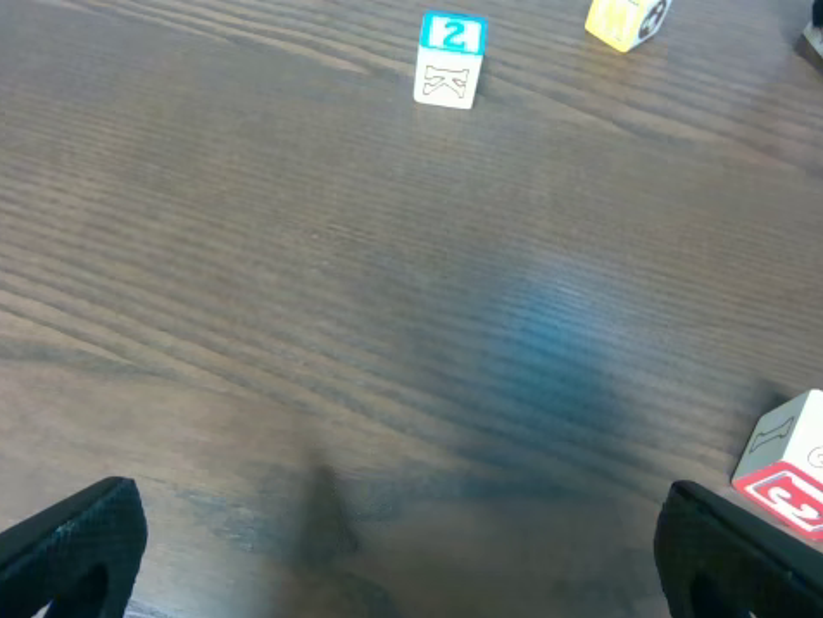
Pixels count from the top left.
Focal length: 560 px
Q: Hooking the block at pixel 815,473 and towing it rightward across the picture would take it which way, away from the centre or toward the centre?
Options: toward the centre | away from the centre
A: away from the centre
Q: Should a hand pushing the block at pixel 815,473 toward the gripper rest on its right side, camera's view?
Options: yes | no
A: yes
